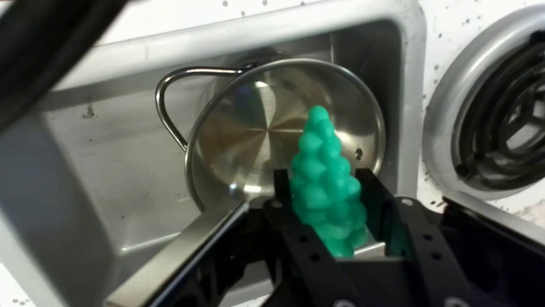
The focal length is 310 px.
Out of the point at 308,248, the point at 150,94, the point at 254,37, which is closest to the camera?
the point at 308,248

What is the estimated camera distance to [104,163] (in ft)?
0.73

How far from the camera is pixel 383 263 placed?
9.3 cm

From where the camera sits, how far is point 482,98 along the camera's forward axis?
0.19 metres

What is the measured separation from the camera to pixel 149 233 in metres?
0.26

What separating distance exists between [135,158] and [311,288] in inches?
7.36

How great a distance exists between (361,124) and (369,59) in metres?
0.04

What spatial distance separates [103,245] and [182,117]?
0.394 ft

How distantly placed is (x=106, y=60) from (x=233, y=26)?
0.06 m

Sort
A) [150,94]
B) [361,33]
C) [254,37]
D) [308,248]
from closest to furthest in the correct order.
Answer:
[308,248] < [254,37] < [361,33] < [150,94]

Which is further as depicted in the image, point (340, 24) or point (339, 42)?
point (339, 42)

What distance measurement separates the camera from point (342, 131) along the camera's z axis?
18.8cm

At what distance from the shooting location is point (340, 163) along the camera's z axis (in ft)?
0.48

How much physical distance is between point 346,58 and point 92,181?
0.20m

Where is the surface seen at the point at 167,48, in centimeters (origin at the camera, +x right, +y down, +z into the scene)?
(-4.7, -4.7, 14.1)

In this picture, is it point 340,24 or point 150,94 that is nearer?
point 340,24

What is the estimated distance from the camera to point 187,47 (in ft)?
0.47

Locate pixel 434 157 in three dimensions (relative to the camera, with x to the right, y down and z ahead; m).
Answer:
(0.104, 0.002, 0.201)

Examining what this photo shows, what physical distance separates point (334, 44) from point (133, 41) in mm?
120

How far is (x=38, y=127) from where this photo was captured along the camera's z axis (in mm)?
198

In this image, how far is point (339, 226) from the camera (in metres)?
0.14

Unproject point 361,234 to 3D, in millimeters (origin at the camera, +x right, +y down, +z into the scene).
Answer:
(41, 37, 143)
